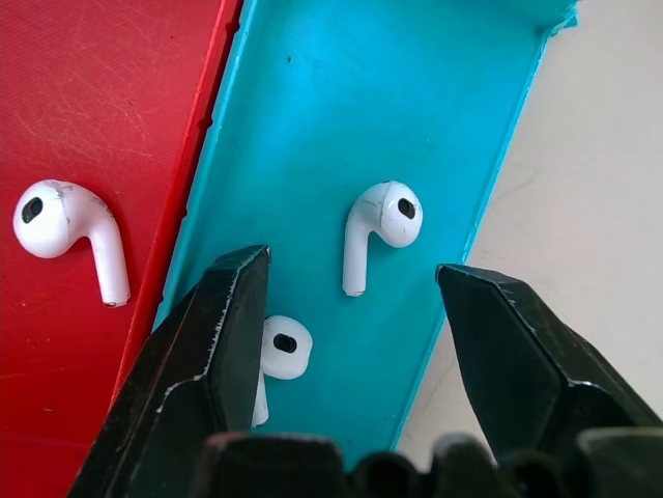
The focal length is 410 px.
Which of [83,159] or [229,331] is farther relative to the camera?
[83,159]

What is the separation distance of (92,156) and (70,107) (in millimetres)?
13

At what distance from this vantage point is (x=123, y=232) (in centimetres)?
10.4

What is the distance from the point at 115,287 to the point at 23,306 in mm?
25

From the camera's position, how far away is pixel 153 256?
89 mm

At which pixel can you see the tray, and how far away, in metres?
[311, 104], 0.107 metres

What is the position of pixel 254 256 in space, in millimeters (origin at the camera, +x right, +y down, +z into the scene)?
(-16, 2, 93)

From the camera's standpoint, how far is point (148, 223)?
0.105 metres

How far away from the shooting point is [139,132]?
10.3 cm

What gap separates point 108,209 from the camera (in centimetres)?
10.1

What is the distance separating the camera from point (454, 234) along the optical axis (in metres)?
0.117

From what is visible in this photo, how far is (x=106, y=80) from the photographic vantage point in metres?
0.101

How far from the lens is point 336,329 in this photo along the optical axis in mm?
112

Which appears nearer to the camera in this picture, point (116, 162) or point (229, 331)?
point (229, 331)

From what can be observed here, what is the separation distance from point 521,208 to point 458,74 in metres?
0.045

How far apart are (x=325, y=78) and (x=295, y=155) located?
0.022 m

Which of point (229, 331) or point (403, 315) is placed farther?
point (403, 315)

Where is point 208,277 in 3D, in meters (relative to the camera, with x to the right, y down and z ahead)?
(-0.022, 0.006, 0.079)
